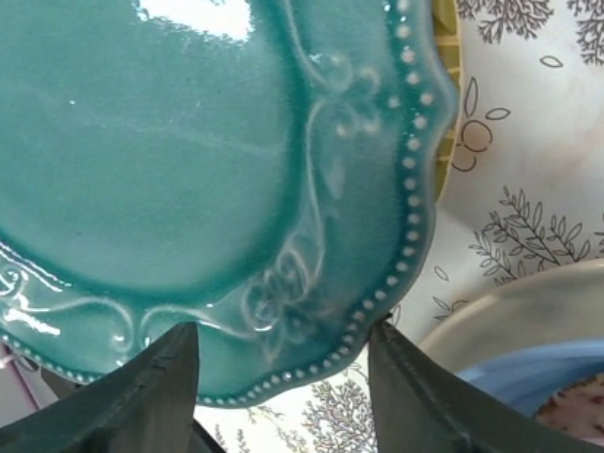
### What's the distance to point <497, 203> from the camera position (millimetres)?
Roughly 174 millimetres

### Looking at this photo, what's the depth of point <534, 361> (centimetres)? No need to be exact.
Roughly 14 centimetres

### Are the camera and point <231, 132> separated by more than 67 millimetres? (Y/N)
Y

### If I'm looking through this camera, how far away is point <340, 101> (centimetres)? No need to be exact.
Roughly 13 centimetres

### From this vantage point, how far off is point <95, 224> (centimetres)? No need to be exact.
Roughly 18 centimetres

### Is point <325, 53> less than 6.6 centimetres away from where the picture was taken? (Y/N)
N

